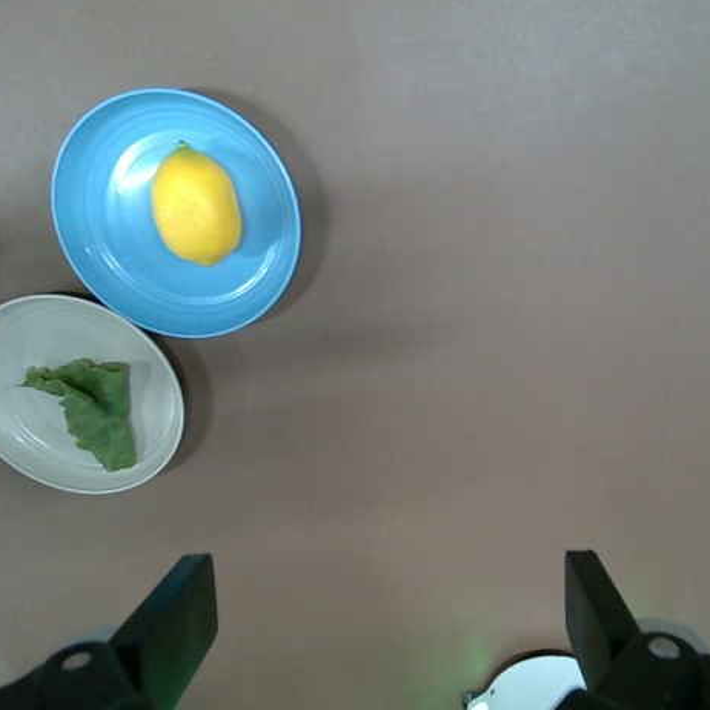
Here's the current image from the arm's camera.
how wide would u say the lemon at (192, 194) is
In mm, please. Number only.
58
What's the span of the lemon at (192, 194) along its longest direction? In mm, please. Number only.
92
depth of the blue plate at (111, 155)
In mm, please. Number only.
472
